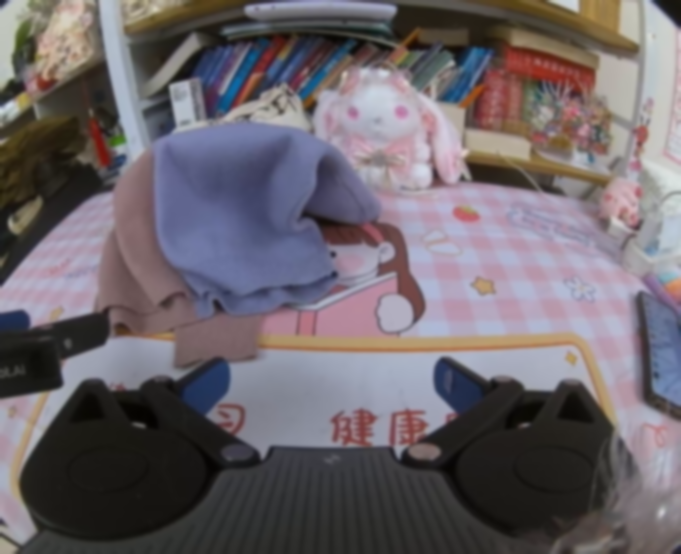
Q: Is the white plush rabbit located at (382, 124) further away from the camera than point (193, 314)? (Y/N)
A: Y
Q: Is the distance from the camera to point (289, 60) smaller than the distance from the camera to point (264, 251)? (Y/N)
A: N
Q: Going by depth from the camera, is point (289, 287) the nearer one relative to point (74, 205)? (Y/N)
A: Y
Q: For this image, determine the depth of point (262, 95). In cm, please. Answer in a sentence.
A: From the viewpoint of this photo, point (262, 95) is 46.6cm away.
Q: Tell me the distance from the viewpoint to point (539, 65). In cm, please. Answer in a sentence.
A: From the lens, point (539, 65) is about 36.1cm away.
